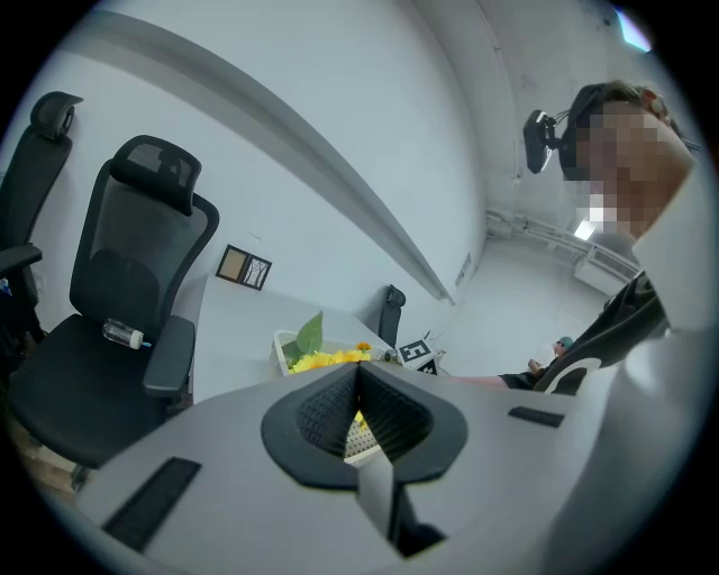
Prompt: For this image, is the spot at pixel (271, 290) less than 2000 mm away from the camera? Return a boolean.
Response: true

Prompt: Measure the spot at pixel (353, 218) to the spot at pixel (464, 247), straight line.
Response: about 1854 mm

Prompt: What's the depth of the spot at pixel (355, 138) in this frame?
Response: about 648 mm

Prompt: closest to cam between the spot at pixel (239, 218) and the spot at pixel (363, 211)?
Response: the spot at pixel (239, 218)

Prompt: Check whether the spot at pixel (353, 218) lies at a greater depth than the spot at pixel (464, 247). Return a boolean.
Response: false

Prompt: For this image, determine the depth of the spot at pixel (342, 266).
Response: about 1099 mm

